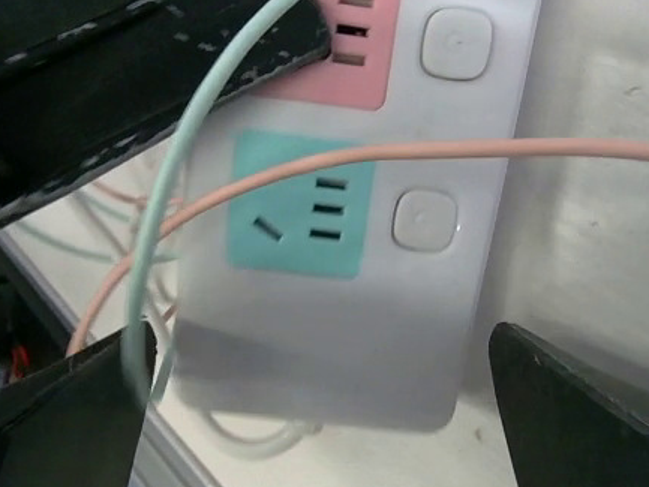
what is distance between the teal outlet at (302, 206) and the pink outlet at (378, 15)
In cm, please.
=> 4.5
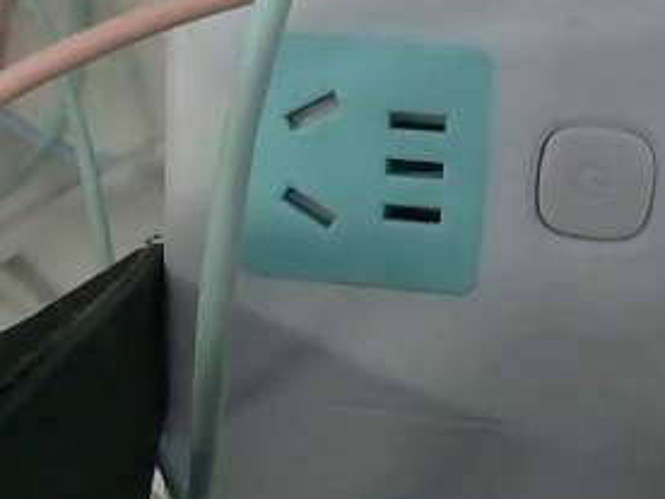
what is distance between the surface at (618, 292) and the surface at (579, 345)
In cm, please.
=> 0.9
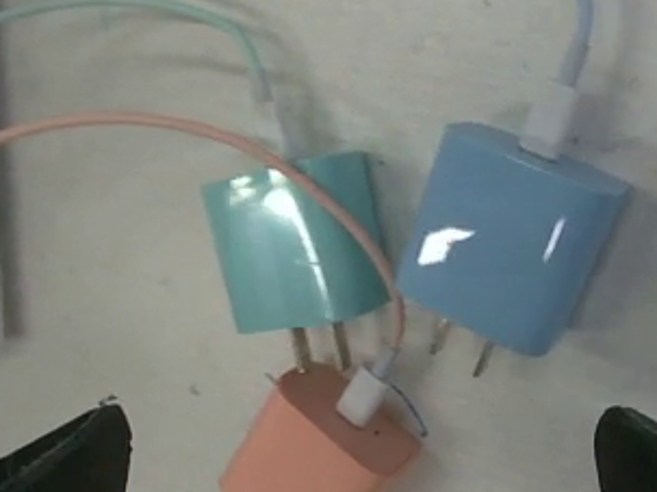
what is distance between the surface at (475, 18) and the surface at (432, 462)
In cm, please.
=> 12.0
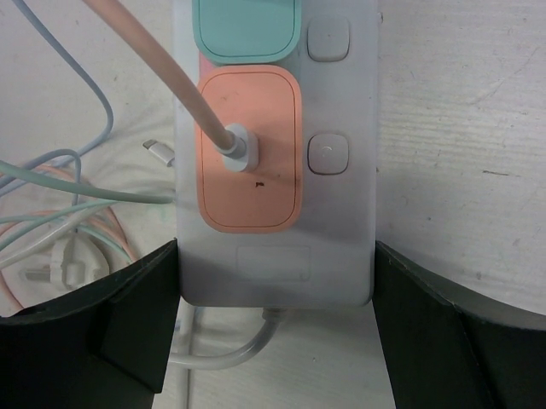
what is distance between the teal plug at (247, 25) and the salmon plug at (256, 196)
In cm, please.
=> 5.4
